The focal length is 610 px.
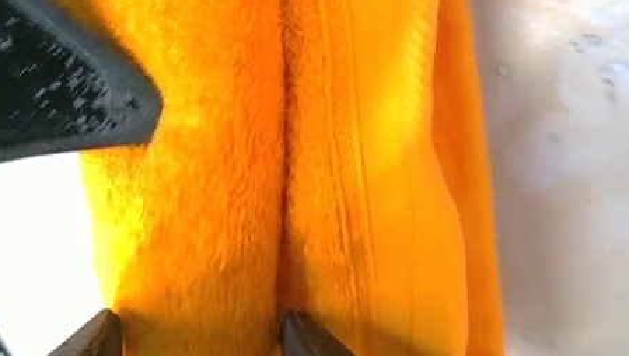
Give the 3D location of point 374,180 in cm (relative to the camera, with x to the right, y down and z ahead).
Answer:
(1.1, 0.1, 12.2)

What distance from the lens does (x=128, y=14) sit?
118 mm

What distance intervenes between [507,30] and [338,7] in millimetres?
33

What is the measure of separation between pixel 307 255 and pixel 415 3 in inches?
2.13

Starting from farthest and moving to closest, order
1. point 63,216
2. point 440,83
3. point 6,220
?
point 6,220 > point 63,216 > point 440,83

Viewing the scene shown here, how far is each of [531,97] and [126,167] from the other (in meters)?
0.082

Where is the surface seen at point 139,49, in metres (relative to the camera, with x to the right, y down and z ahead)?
(-0.035, -0.026, 0.120)

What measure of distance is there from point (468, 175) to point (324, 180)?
28 millimetres

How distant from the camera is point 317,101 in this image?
0.124m

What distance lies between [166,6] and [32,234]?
5.97 inches

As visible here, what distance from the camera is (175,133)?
12.3 cm

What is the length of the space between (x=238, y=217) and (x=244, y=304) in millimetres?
20

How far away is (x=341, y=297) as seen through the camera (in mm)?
128

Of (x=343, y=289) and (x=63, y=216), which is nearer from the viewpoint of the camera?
(x=343, y=289)

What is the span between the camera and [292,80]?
12.8 cm

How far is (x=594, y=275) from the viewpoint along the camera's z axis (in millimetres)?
129

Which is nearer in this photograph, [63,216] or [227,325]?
[227,325]

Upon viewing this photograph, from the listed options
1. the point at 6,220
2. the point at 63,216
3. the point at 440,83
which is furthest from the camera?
the point at 6,220

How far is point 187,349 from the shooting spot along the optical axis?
0.132 metres

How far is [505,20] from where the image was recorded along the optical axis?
125 millimetres

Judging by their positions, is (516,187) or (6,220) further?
(6,220)

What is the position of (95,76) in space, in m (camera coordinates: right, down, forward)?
(-0.043, -0.020, 0.115)

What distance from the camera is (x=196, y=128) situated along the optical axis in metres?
0.123
